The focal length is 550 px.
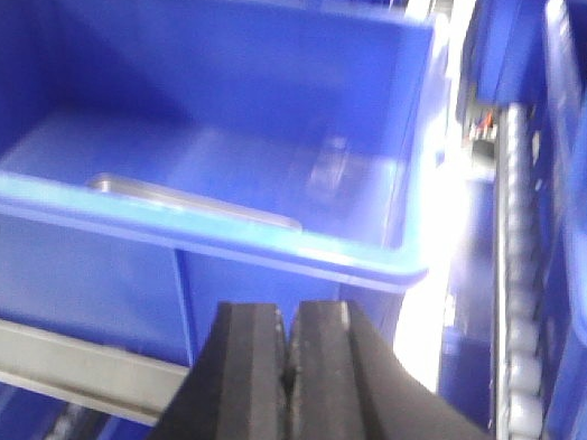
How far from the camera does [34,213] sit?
322 millimetres

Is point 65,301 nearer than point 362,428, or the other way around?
point 362,428

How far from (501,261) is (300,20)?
31.0 cm

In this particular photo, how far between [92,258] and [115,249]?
0.079ft

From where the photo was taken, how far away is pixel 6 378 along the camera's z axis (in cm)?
47.1

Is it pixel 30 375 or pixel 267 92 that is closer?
pixel 30 375

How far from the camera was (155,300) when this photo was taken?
37.0 centimetres

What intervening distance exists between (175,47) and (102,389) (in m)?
0.36

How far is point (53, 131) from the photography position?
25.14 inches

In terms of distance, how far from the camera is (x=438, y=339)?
46.4 centimetres

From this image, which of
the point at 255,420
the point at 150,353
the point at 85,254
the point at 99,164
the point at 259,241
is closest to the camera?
the point at 255,420

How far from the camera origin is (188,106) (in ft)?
2.10

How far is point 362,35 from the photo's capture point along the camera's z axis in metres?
0.54

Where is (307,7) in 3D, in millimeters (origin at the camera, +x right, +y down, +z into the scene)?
(14, -212, 541)

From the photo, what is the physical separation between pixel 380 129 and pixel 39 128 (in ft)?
1.29

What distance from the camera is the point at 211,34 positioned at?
1.907 feet

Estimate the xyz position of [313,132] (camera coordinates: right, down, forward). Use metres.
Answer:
(0.022, -0.099, 0.619)

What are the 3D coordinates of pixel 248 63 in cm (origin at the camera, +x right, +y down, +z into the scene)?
(-4.9, -17.0, 58.9)

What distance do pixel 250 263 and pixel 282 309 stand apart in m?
0.04

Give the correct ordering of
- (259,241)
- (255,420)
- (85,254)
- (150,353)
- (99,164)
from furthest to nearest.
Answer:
(99,164) > (150,353) > (85,254) > (259,241) > (255,420)

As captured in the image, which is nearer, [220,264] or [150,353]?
[220,264]

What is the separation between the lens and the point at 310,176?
595mm

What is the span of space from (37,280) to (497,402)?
355 mm
